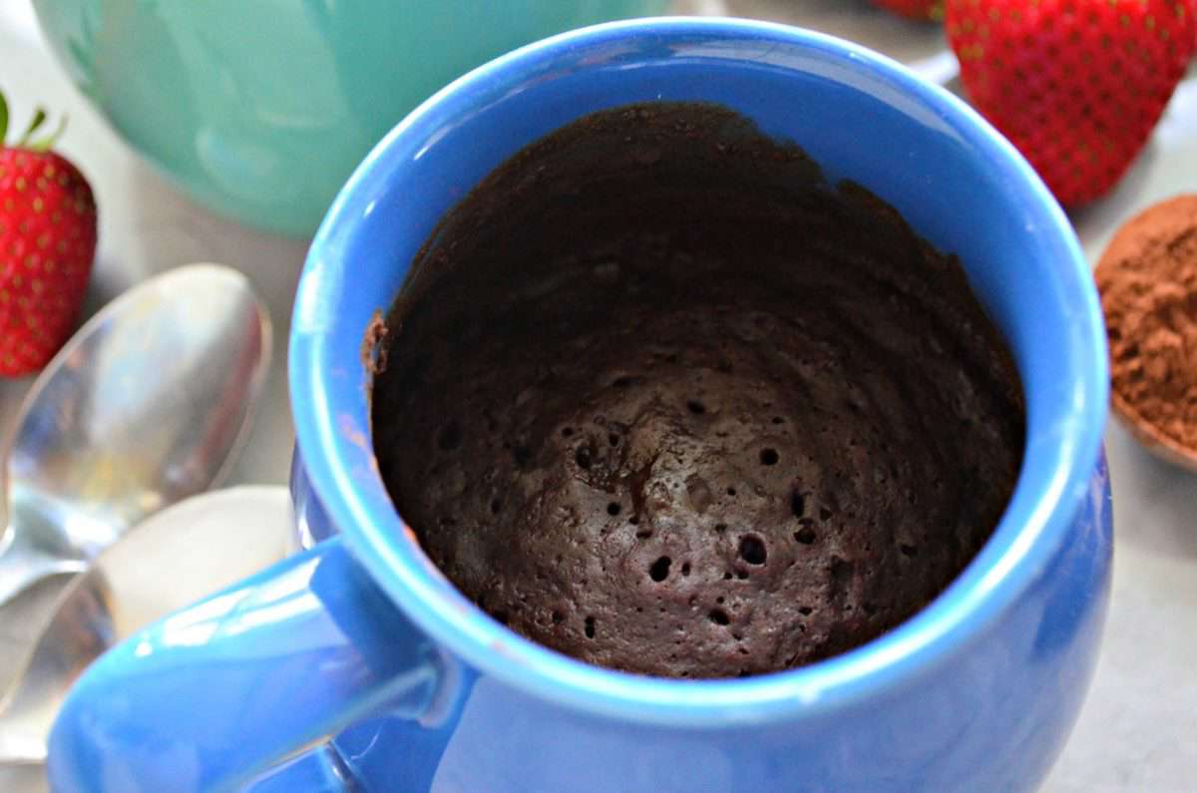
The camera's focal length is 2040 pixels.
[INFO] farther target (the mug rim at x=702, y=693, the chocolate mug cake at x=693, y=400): The chocolate mug cake
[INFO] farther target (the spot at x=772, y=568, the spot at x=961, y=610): The spot at x=772, y=568
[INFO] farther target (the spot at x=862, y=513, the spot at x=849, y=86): The spot at x=862, y=513
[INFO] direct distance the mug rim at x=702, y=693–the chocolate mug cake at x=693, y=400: 9.7 centimeters
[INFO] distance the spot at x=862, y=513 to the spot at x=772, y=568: 1.3 centimeters
